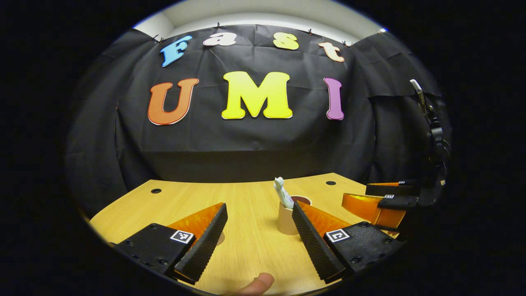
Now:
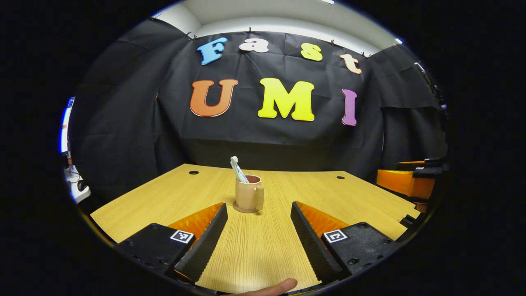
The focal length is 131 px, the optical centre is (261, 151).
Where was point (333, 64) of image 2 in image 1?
[311, 53]
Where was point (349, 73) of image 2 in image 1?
[330, 62]
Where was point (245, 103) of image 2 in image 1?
[206, 104]
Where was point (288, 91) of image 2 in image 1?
[258, 84]
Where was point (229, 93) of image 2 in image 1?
[188, 94]
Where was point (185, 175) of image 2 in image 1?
[147, 194]
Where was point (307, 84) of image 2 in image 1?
[280, 74]
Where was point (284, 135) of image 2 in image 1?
[256, 139]
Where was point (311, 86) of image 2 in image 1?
[286, 76]
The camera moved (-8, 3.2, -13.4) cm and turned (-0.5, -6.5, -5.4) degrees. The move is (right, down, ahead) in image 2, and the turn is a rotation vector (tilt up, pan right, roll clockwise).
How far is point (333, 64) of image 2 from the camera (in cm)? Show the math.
Match in image 1: (311, 53)
Lens distortion: too large to triangulate
Depth by eye ≈ 69.6 cm
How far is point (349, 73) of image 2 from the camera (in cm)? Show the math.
Match in image 1: (330, 62)
Lens distortion: too large to triangulate
Depth by eye ≈ 67.8 cm
